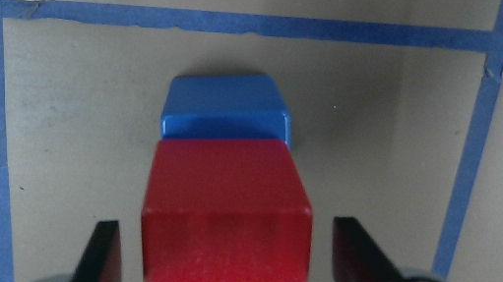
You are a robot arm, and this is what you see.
The gripper tips — how far from the block at pixel (226, 213)?
a: 2.4 inches
b: 5.1 inches
c: 1.1 inches
d: 11.1 inches
c
